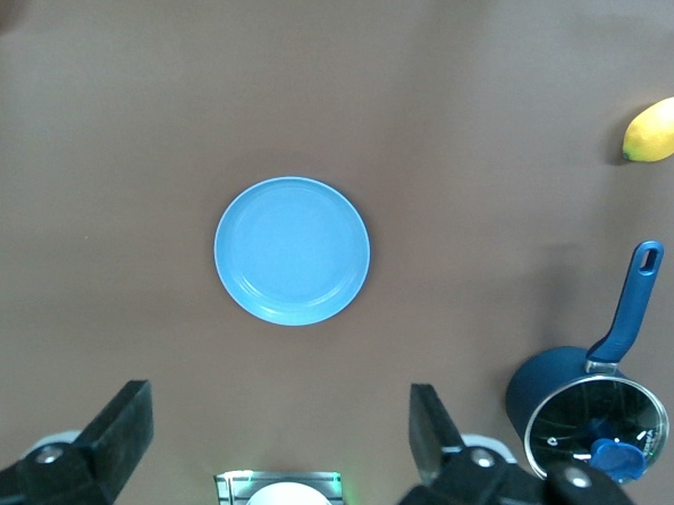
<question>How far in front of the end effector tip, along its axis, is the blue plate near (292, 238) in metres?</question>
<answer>0.413</answer>
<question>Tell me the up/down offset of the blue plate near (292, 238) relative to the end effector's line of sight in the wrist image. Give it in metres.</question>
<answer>up: 0.006</answer>
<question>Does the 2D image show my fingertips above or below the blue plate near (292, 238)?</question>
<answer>below</answer>
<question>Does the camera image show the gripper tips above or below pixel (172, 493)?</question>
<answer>above</answer>
